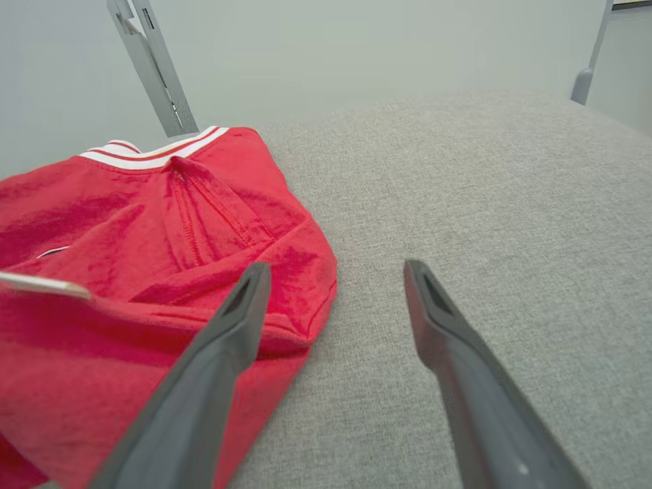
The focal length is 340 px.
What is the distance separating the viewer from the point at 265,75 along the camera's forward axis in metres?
0.717

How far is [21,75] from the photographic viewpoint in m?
0.642

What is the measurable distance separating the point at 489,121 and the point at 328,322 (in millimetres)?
283

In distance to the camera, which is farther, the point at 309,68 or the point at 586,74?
the point at 586,74

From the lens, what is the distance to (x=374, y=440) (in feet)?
0.487

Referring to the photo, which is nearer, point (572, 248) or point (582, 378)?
point (582, 378)

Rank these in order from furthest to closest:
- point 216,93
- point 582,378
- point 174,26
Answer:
point 216,93 → point 174,26 → point 582,378

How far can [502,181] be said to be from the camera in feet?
0.845

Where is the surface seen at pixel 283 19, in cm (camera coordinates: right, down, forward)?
(-8.5, -45.0, 65.8)

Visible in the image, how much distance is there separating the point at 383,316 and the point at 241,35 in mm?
695

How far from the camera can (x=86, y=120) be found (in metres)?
0.715

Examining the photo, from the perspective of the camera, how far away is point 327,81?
74.3cm

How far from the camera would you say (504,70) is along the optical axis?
2.582ft

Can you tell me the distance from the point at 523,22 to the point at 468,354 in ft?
3.045

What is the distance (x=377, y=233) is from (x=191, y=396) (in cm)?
18.1

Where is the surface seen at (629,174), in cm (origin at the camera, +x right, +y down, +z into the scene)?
(23.3, -5.3, 25.1)

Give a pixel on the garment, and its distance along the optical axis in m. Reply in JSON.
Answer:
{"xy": [113, 238], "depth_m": 0.231}

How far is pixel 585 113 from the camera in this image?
0.346m
